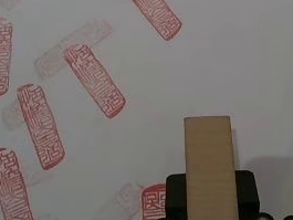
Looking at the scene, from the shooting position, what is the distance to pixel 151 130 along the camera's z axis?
20.2 cm

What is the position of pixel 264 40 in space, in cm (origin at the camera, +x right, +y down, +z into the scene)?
(5.7, -3.4, 20.4)

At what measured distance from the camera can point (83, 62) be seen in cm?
21.4

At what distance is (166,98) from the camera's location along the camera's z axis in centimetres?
20.5

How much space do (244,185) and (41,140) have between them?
99mm

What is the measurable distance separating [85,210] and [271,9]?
128mm

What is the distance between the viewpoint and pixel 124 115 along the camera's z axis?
20.6 centimetres

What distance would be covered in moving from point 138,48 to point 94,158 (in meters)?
0.06

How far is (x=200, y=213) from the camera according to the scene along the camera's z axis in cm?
14.9

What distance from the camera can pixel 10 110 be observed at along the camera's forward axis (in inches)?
8.40

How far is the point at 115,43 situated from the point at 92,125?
0.04m

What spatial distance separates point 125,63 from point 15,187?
7.5cm

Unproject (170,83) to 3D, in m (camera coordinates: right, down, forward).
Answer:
(0.012, -0.013, 0.206)

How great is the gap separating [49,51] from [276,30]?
0.366 ft

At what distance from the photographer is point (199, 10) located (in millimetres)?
212

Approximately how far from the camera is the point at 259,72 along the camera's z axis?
0.662 ft

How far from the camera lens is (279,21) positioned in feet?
0.67

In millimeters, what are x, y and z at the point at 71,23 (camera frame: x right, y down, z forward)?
(-37, -43, 220)
